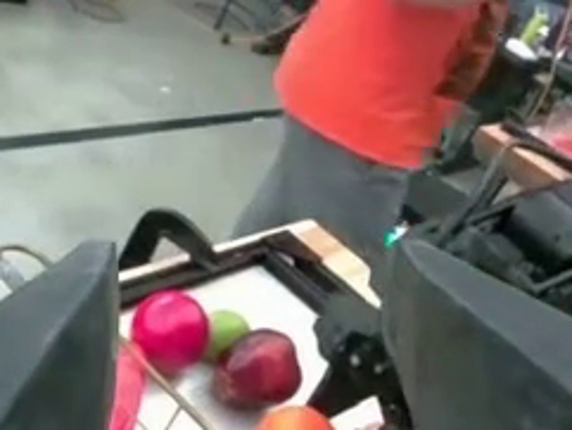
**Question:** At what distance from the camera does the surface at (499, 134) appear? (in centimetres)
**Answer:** 212.5 cm

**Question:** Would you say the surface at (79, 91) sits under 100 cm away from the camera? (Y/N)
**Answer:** N

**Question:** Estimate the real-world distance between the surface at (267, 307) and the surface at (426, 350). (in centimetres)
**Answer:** 76.3 cm

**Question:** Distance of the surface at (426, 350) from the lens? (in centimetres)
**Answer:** 9.7 cm

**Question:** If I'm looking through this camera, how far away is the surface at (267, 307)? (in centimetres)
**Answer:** 85.4 cm

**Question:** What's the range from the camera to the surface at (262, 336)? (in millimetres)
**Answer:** 689 mm

